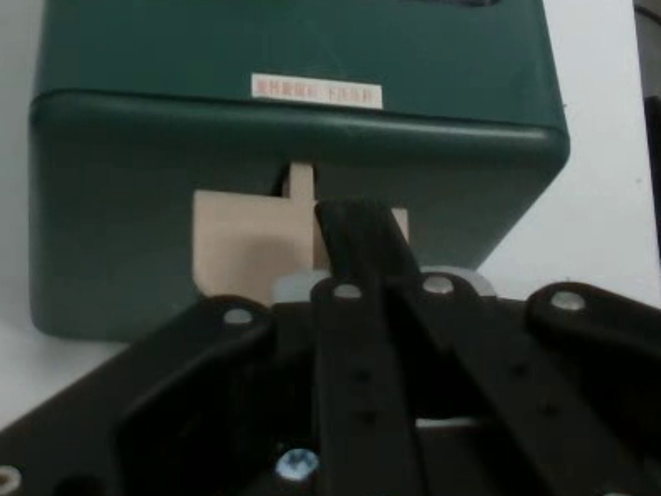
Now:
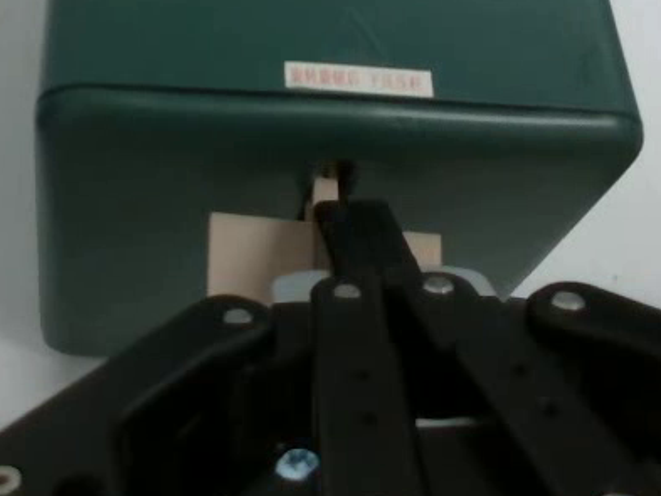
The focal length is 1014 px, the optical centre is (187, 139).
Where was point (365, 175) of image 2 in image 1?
[324, 178]
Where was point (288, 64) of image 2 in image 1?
[255, 76]
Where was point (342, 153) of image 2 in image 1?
[301, 157]
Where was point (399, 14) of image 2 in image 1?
[356, 33]
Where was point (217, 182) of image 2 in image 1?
[191, 179]
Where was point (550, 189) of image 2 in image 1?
[488, 192]
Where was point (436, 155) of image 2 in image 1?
[385, 160]
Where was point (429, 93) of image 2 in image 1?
[379, 105]
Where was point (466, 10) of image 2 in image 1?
[417, 31]
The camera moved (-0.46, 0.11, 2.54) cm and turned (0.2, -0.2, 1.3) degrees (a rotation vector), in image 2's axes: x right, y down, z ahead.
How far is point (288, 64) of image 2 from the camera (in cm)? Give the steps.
Same point in image 1: (255, 76)
Lens distortion: small
With the camera's turn undone = (255, 76) rotated by (-0.2, 0.2, -1.3) degrees = (257, 78)
Shift in x = 257 - 288 = -31 px
Pixels from centre = 257 - 187 = 70 px
Depth = (focal length * move right - pixels from centre * move ahead) / shift = (1014 * (-0.46) - 70 * 2.54) / (-31) = (-466.44 - 177.8) / (-31) = -644.24 / (-31) = 20.8 cm
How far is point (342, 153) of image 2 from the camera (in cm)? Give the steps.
Same point in image 1: (301, 157)
Lens distortion: small
With the camera's turn undone = (301, 157) rotated by (-0.2, 0.2, -1.3) degrees = (305, 158)
Shift in x = 305 - 342 = -37 px
Pixels from centre = 305 - 187 = 118 px
Depth = (focal length * move right - pixels from centre * move ahead) / shift = (1014 * (-0.46) - 118 * 2.54) / (-37) = (-466.44 - 299.72) / (-37) = -766.16 / (-37) = 20.7 cm
